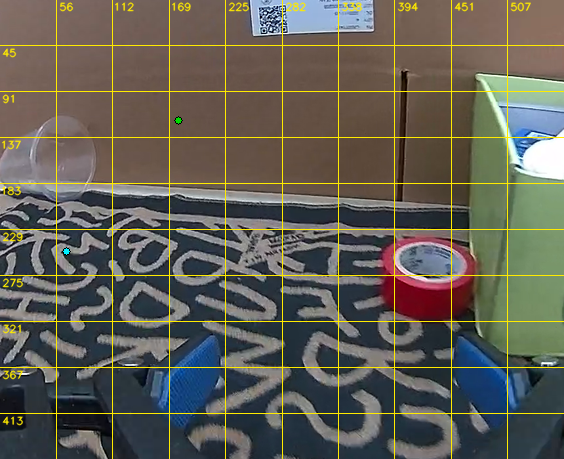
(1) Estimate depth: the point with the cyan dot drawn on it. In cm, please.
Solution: The point with the cyan dot drawn on it sits about 30.6 cm away.
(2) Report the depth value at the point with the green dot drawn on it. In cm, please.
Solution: About 37.3 cm from the camera.
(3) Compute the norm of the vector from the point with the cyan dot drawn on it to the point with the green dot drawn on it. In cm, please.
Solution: Looks like 13.6 cm.
